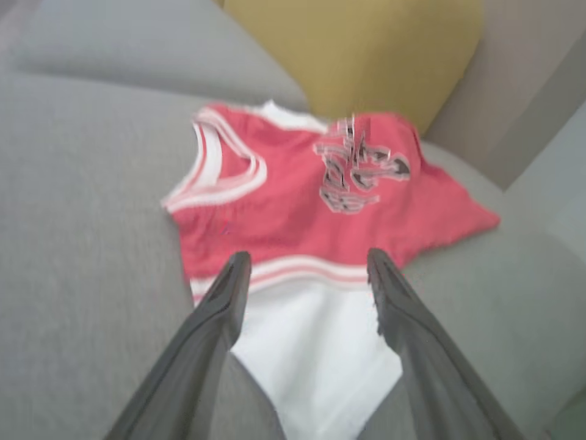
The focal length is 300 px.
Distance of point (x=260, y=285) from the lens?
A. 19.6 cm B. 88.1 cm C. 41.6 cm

A

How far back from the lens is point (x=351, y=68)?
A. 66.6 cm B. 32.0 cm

A

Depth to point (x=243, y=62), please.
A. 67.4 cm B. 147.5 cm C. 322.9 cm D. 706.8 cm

A

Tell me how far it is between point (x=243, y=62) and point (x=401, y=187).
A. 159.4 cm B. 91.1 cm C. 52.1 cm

C

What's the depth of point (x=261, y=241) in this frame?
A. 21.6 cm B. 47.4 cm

A

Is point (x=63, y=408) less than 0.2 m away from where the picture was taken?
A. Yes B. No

A

